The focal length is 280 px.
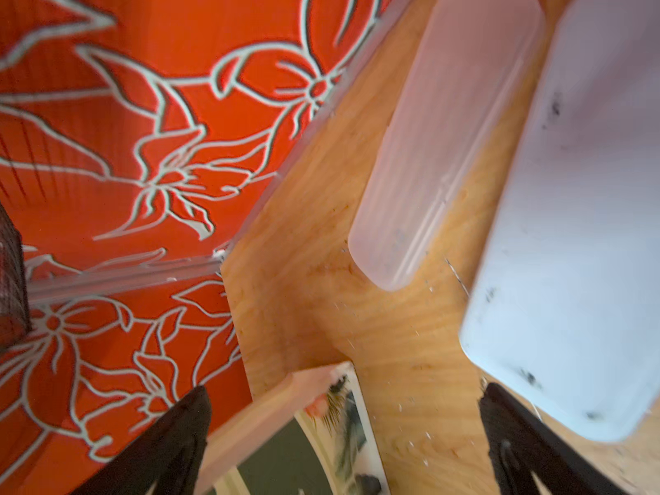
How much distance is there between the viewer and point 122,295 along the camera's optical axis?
60.4cm

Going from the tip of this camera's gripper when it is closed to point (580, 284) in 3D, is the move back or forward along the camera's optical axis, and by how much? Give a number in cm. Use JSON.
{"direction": "forward", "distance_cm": 3.6}

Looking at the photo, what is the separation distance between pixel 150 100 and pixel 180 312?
48.4cm

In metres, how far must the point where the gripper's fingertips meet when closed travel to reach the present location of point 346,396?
0.250

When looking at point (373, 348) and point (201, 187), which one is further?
point (201, 187)

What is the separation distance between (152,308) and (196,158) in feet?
1.304

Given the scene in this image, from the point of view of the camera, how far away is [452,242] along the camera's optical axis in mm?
215

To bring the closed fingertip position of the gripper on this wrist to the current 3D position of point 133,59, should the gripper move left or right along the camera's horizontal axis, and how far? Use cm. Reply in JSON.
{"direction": "left", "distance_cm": 17.1}

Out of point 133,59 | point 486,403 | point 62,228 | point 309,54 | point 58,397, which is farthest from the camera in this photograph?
point 58,397

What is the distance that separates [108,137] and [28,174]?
0.306ft

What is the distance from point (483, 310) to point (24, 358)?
70.7 cm

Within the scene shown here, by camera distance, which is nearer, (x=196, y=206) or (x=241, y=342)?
(x=196, y=206)

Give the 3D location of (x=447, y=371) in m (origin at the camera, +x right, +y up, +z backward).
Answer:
(0.100, -0.098, -0.232)

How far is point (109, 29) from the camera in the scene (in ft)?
0.710

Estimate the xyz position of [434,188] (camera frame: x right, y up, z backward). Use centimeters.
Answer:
(7.9, 4.2, -20.4)

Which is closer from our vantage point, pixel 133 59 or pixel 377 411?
pixel 133 59

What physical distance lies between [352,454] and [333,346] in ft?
0.355

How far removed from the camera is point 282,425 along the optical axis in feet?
0.888

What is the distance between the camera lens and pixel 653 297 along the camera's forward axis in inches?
4.46

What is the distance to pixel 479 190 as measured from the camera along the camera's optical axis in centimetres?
19.3

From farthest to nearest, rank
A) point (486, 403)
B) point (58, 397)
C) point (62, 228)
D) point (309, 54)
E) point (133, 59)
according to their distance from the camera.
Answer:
point (58, 397) > point (62, 228) > point (309, 54) > point (133, 59) > point (486, 403)

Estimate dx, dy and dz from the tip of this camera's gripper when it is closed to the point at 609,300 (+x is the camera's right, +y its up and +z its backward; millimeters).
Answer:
(127, 25, -28)

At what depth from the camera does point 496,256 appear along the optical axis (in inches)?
6.36

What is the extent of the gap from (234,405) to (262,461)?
17.82 inches

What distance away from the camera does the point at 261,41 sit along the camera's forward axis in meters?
0.259

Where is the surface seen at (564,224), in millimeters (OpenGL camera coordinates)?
(120, 11, -134)

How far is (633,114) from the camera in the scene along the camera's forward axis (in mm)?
110
